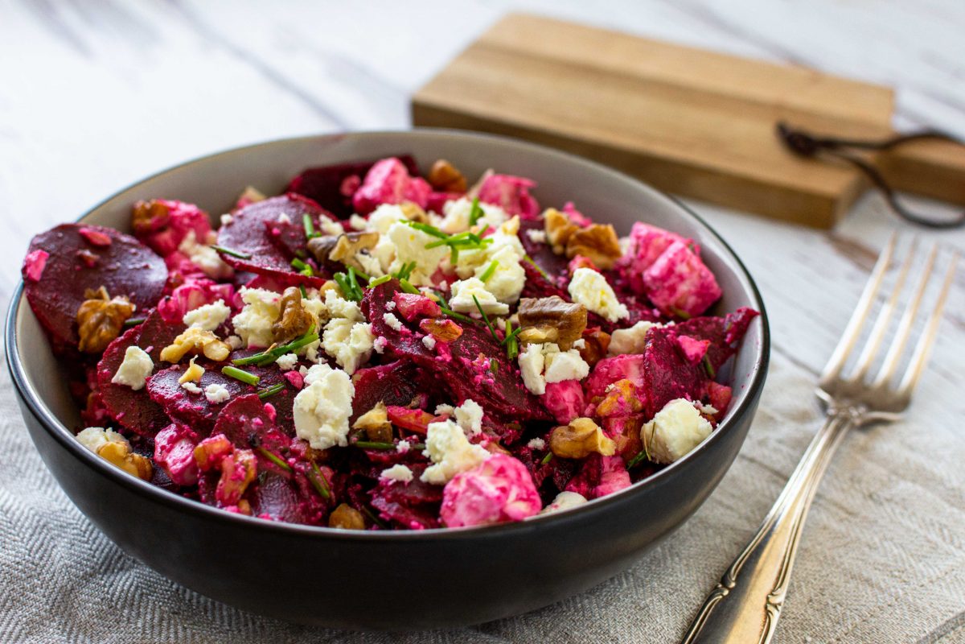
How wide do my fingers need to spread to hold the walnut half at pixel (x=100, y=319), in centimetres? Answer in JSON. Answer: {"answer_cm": 1.6}
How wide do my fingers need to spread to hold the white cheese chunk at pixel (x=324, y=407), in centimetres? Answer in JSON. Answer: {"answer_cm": 1.3}
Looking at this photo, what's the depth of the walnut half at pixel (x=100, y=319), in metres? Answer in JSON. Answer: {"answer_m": 0.363}
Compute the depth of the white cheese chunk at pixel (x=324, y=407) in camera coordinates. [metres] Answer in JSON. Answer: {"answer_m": 0.325}
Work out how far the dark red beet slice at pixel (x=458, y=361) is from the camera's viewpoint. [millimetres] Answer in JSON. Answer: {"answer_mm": 336}
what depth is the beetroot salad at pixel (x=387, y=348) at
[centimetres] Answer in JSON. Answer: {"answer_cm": 34.2}
